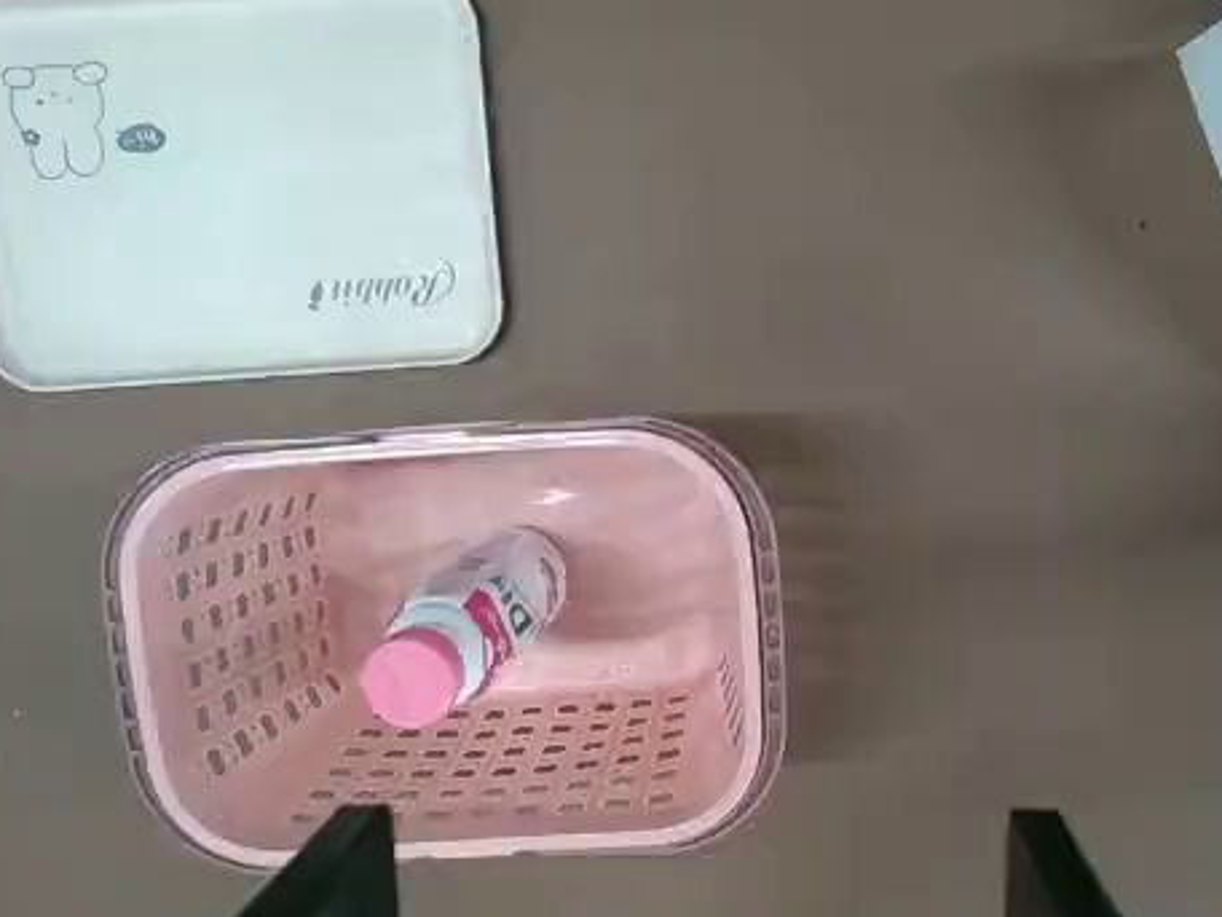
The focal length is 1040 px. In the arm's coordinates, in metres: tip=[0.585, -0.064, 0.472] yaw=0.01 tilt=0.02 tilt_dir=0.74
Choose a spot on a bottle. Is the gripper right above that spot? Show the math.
Bottle: at (481, 607)
Spot straight below the gripper: (745, 526)
Error right in the picture ≈ -0.124 m
Error up in the picture ≈ -0.041 m
Picture right, in the arm's axes = (cos(yaw), sin(yaw)) = (cos(0.01), sin(0.01)) = (1.000, 0.010)
Picture up, in the arm's axes = (-sin(yaw), cos(yaw)) = (-0.010, 1.000)
Move = error right · picture right + error up · picture up = -0.124 · (1.000, 0.010) + (-0.041) · (-0.010, 1.000) = (-0.124, -0.042) m
New position = tip + move = (0.585, -0.064) + (-0.124, -0.042) = (0.461, -0.106) m
Length of the move = √((-0.124)² + (-0.042)²) = 0.131 m
Lined up (within 0.02 m)? 0.131 ≥ 0.02, so no
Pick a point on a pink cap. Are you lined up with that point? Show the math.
Pink cap: at (411, 679)
Spot straight below the gripper: (745, 526)
Error right in the picture ≈ -0.141 m
Error up in the picture ≈ -0.060 m
Picture right, in the arm's axes = (cos(yaw), sin(yaw)) = (cos(0.01), sin(0.01)) = (1.000, 0.010)
Picture up, in the arm's axes = (-sin(yaw), cos(yaw)) = (-0.010, 1.000)
Move = error right · picture right + error up · picture up = -0.141 · (1.000, 0.010) + (-0.060) · (-0.010, 1.000) = (-0.140, -0.061) m
New position = tip + move = (0.585, -0.064) + (-0.140, -0.061) = (0.445, -0.125) m
Length of the move = √((-0.140)² + (-0.061)²) = 0.153 m
Lined up (within 0.02 m)? 0.153 ≥ 0.02, so no
